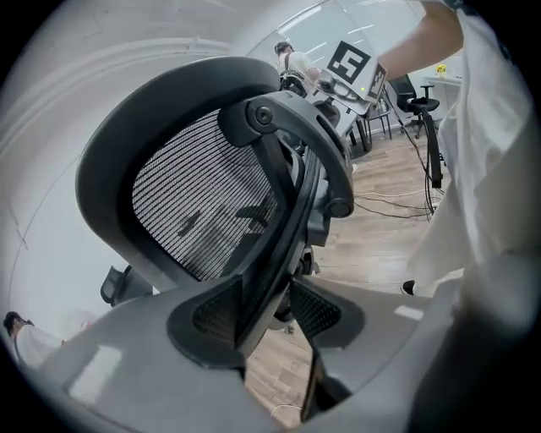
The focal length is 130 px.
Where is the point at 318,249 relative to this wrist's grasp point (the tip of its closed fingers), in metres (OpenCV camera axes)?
(0.419, 0.264, 0.932)

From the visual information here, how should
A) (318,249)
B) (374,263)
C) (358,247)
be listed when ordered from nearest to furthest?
(374,263), (358,247), (318,249)

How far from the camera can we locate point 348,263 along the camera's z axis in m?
0.811

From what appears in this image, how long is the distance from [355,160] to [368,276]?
1.555 metres

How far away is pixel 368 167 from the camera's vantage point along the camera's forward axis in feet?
4.222

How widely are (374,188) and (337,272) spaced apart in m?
0.935

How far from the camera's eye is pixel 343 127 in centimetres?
18.2

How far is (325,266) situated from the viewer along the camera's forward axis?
0.901 meters

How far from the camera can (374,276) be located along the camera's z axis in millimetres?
647

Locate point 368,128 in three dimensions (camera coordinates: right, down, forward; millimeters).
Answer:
(1494, -1278, 1418)

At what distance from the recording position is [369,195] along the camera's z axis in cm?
105.5

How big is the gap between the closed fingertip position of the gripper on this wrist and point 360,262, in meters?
0.963

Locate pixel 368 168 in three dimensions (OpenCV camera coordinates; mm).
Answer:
(1220, -548, 1275)

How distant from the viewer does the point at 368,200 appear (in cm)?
103.7

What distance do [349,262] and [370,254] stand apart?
0.549ft

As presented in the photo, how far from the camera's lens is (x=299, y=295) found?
3.15 inches

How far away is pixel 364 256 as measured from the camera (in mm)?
769

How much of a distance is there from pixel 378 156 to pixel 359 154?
0.295 metres

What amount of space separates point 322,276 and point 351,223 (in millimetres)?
521

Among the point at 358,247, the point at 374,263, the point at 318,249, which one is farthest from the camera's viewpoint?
the point at 318,249

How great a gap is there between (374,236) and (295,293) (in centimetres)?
108.0

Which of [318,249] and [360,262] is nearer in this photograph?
[360,262]

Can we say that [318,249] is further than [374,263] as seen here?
Yes

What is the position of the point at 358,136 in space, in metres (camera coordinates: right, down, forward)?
(1.541, -1.324, 1.722)
